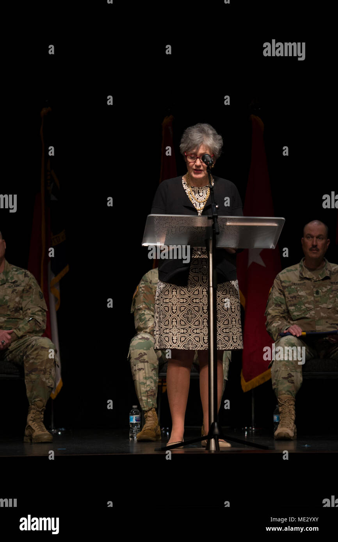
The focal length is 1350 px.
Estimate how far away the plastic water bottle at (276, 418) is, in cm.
908.6
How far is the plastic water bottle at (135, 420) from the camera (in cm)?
918.7
